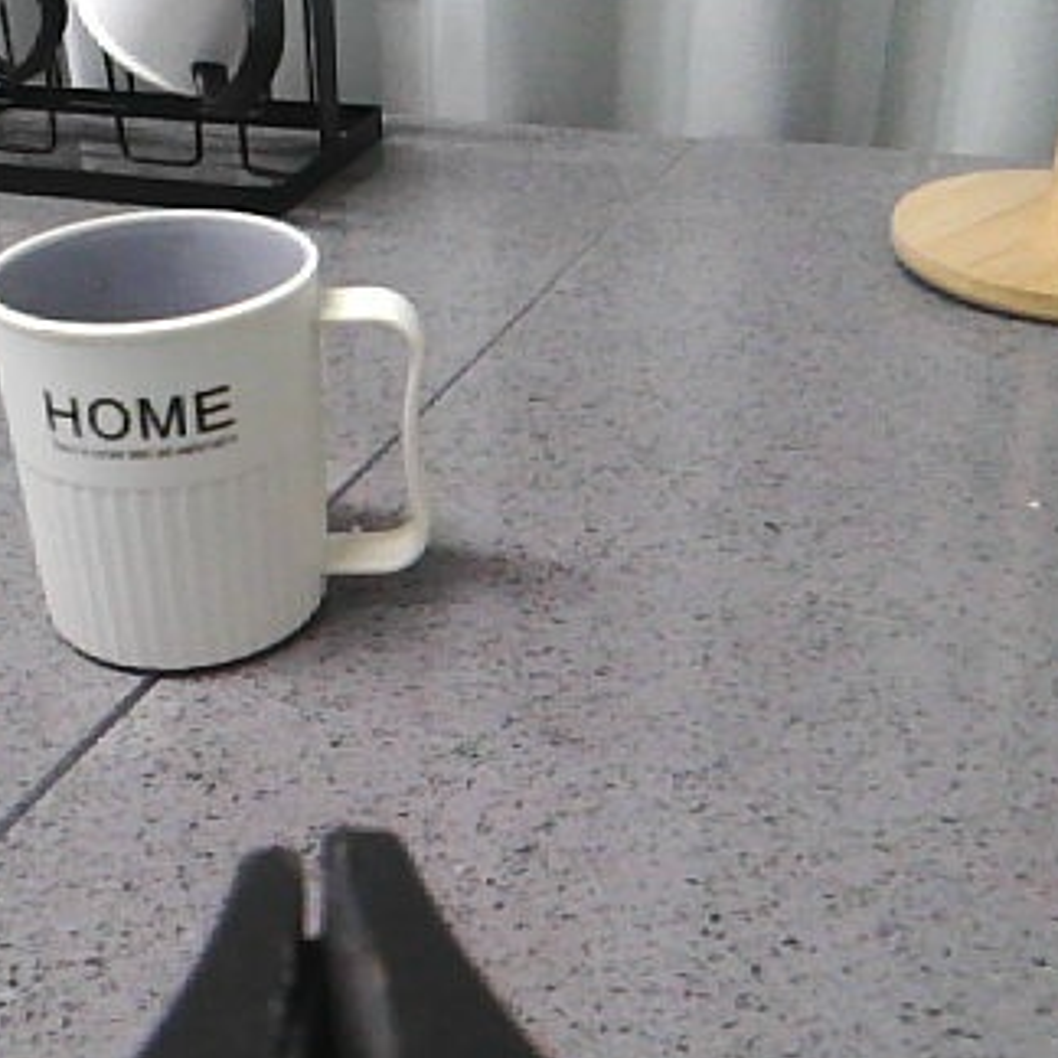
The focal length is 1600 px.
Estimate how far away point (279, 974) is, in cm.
9.2
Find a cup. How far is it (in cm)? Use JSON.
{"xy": [158, 334], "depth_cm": 35.6}
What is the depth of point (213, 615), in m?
0.40
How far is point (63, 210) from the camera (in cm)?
71.7
